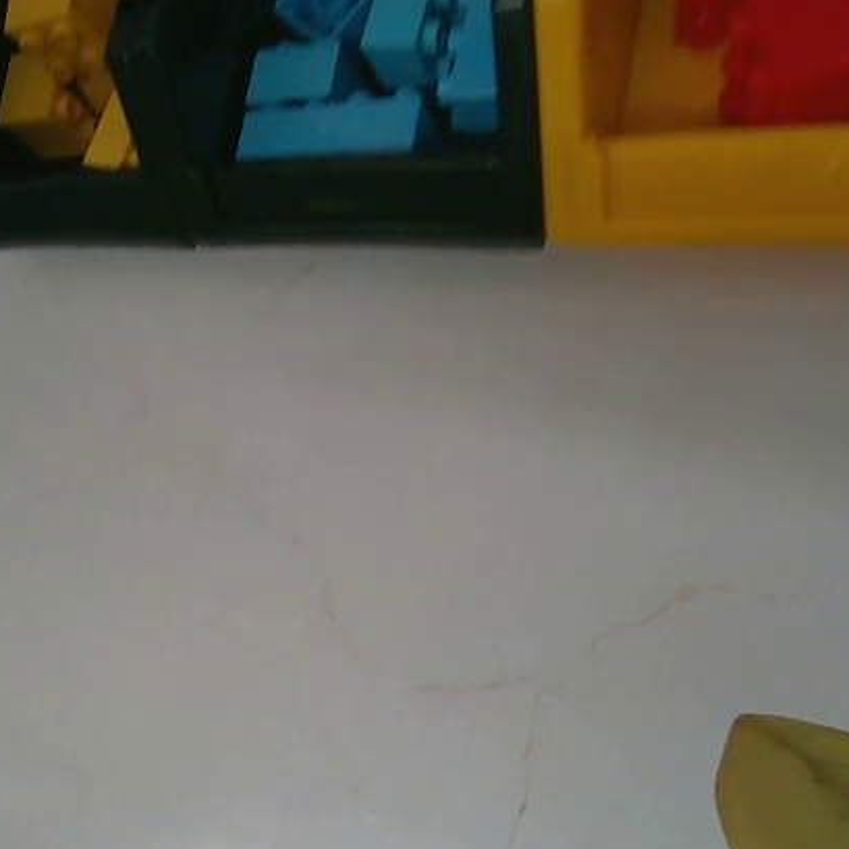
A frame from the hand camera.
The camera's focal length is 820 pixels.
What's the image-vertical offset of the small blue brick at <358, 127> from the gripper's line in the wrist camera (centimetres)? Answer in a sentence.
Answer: It's 5 cm up.
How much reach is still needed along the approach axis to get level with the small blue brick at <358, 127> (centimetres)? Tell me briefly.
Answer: 21 cm or so.
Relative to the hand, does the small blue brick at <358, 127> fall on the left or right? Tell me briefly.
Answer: Right!
